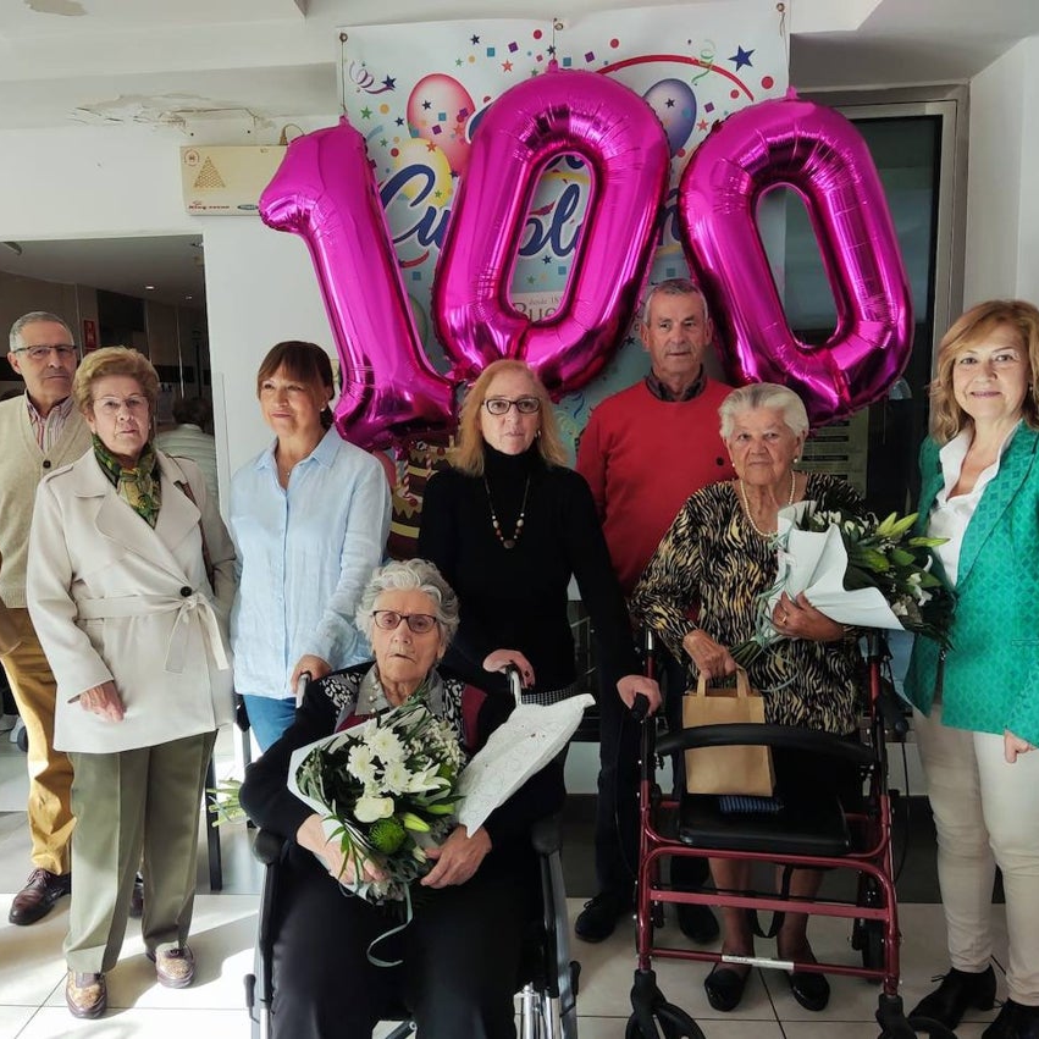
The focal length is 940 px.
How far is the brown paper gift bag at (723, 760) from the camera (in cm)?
200.6
